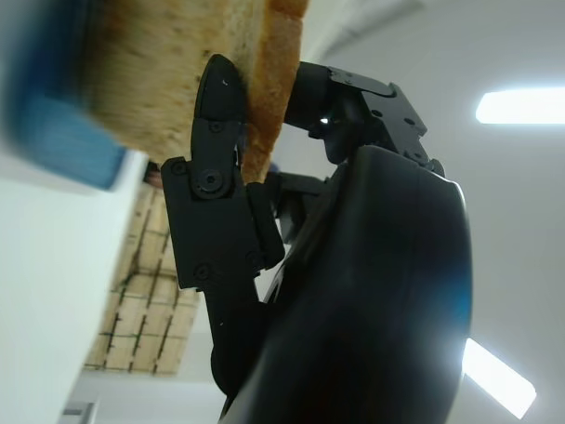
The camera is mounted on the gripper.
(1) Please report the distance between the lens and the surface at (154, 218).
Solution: 3.52 metres
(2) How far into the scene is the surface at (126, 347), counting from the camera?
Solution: 3.45 metres
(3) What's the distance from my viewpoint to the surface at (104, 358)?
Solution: 3.42 metres
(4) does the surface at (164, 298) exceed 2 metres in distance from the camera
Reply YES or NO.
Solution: YES
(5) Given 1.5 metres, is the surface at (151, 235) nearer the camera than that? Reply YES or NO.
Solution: NO
